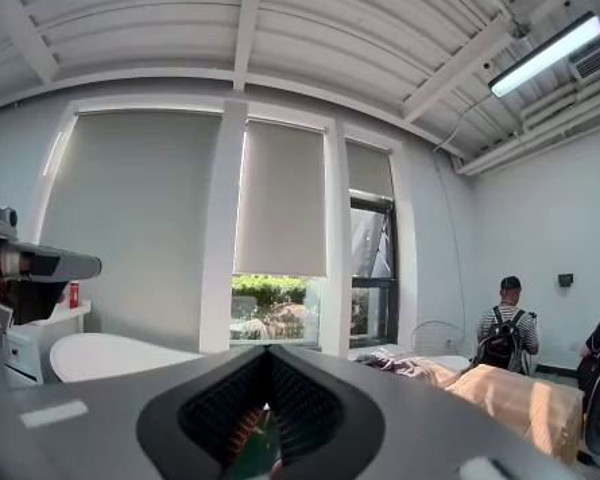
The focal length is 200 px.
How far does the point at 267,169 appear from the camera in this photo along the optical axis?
5.522ft

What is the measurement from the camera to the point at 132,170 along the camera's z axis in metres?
1.287

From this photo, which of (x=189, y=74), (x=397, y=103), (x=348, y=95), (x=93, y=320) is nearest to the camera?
(x=93, y=320)

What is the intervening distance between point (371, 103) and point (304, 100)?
2.157 ft

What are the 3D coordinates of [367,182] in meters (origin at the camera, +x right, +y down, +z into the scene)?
(0.705, -0.591, 2.056)

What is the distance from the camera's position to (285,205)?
5.520 ft

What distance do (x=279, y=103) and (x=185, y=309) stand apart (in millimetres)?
1908

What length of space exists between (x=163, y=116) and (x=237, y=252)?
1450mm

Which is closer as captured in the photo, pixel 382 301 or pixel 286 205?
pixel 286 205

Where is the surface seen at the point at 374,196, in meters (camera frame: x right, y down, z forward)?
(0.778, -0.455, 2.075)

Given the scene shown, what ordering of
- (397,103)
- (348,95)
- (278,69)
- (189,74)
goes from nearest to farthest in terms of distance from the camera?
1. (189,74)
2. (278,69)
3. (348,95)
4. (397,103)

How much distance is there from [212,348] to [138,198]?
127.6 cm

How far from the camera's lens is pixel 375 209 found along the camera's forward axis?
2139 millimetres

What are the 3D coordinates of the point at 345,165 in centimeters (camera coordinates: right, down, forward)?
(41.0, -65.3, 173.1)

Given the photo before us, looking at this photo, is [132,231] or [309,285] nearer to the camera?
[132,231]

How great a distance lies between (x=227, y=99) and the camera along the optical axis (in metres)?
1.474

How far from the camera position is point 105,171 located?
1196 millimetres

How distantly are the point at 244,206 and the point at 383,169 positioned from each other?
159.9 centimetres

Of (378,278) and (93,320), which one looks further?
(378,278)

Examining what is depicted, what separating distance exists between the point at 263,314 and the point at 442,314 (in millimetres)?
1851

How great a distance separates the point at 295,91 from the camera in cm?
158.1

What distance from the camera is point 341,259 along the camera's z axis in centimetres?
156.2

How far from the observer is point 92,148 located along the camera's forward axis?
3.804 ft
